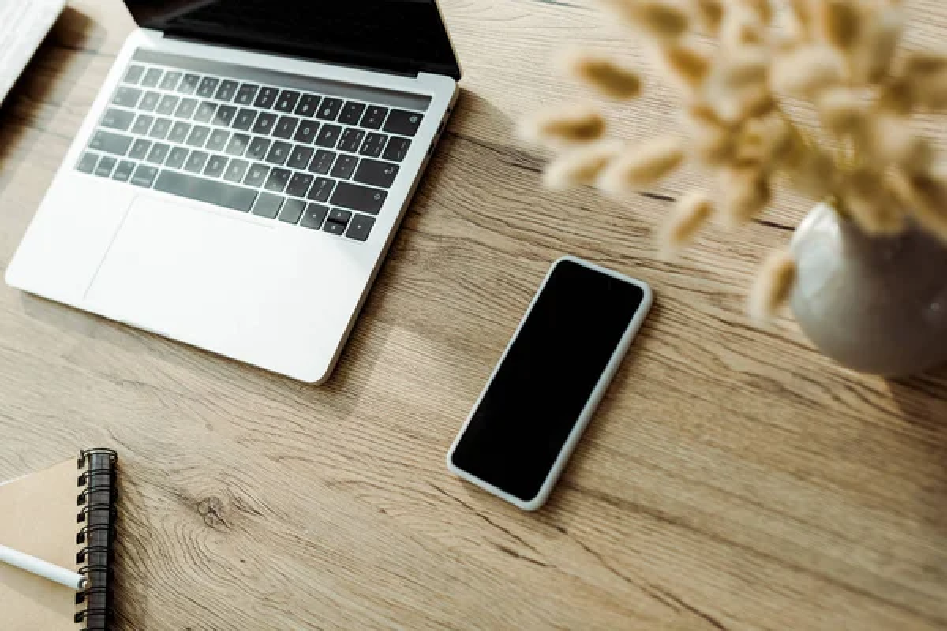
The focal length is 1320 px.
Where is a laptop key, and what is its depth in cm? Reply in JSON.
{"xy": [205, 191], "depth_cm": 107.0}
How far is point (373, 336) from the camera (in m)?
0.99
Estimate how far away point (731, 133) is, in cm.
67.4
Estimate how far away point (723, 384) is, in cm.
89.3
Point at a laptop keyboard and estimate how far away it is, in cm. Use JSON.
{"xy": [253, 147], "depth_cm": 106.6}
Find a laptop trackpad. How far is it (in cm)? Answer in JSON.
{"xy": [187, 273], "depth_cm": 105.0}
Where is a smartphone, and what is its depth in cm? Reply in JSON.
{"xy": [548, 382], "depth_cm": 91.8}
